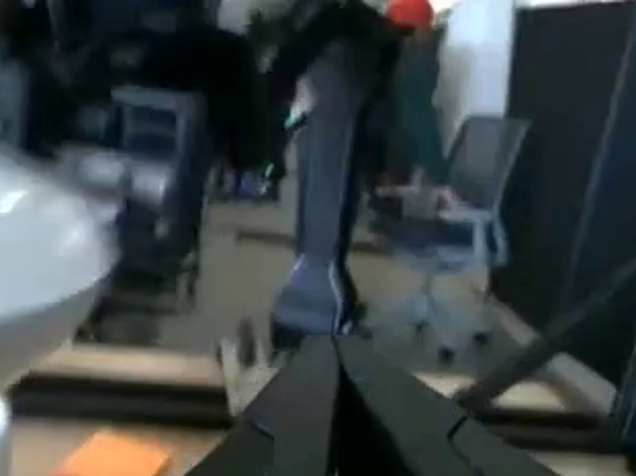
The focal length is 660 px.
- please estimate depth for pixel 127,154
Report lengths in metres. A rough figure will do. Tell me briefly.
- Pixel 127,154 appears at a camera distance of 0.22 meters.
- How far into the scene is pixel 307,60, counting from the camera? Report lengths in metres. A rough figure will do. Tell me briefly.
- Pixel 307,60 lies at roughly 0.46 meters from the camera.
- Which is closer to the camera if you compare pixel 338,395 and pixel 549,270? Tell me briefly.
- Pixel 338,395 and pixel 549,270 differ in depth, and the closer of them is pixel 338,395.
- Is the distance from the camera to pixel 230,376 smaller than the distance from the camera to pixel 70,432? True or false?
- False.
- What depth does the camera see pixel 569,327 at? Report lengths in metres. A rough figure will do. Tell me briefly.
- From the lens, pixel 569,327 is about 0.70 meters away.
